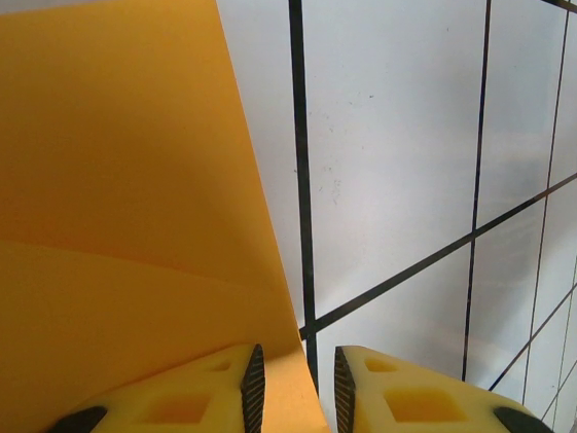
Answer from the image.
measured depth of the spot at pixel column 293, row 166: 3.8 in
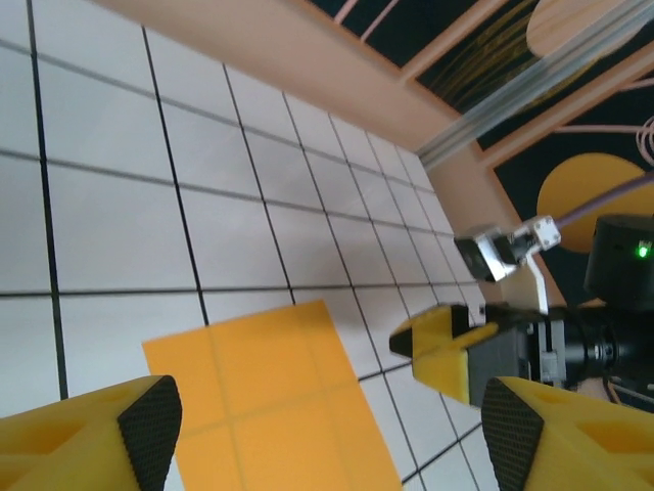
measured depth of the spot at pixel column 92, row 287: 10.3 in
